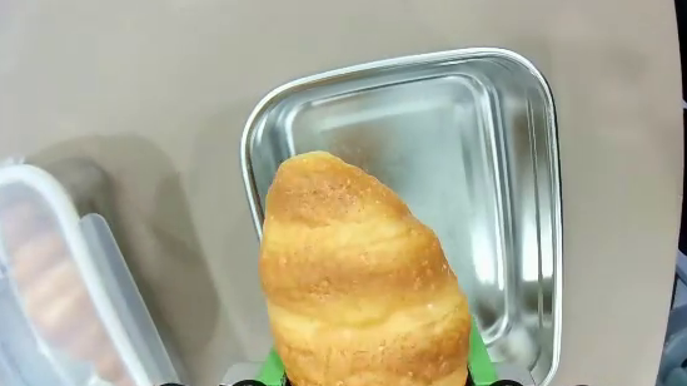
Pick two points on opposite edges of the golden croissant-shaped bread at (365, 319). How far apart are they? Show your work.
Physical span ≈ 4.9 cm
Opposite edges: (275, 353), (458, 286)
Span in pixels = √((458 − 275)² + (353 − 286)²) = 195 px
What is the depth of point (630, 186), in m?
0.250
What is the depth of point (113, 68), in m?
0.203
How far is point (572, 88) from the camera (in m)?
0.229
